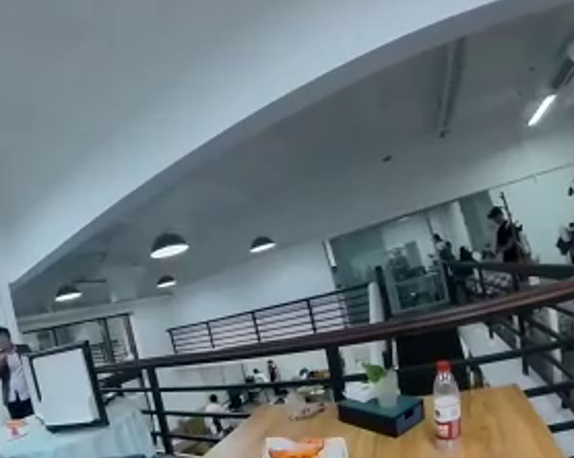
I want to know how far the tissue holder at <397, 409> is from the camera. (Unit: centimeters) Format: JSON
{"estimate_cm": 89.7}
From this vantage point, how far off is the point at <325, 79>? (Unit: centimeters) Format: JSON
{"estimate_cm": 163.3}
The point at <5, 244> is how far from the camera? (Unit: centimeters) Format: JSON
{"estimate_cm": 275.9}
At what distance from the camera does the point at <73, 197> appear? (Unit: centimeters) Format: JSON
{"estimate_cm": 229.2}
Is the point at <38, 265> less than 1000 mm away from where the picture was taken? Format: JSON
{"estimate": false}
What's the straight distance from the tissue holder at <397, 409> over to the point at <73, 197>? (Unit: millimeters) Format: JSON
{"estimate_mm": 2701}
